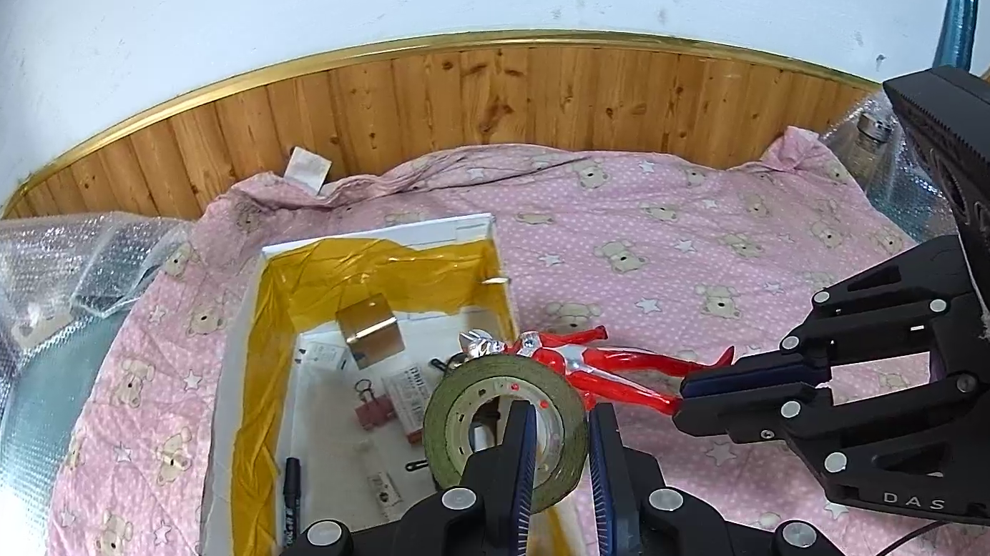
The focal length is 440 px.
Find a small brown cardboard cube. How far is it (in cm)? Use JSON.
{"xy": [369, 331], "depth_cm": 37.6}
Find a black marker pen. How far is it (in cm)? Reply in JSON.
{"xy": [290, 499], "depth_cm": 28.2}
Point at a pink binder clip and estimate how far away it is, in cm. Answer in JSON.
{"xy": [375, 410], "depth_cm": 35.6}
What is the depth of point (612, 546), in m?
0.073
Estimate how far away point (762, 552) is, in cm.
6.7
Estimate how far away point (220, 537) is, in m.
0.174
